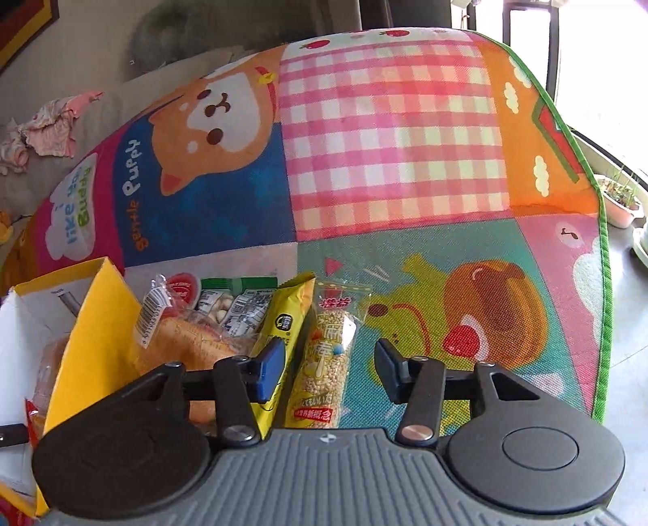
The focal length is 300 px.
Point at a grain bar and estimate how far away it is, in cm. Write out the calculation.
Pixel: (322, 364)
Opposite edges: (304, 351), (350, 361)
Span in the image = sqrt((350 - 304)^2 + (361 - 351)^2) = 47 px
True span: about 2.8 cm
Distance = focal length * true span / span in the image = 300 * 2.8 / 47 = 17.9 cm
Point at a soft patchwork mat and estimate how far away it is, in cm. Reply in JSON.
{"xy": [389, 142], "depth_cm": 23.5}
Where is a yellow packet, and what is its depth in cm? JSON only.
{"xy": [286, 324], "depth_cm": 19.2}
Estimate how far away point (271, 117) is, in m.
0.24
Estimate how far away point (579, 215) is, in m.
0.22
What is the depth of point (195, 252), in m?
0.27
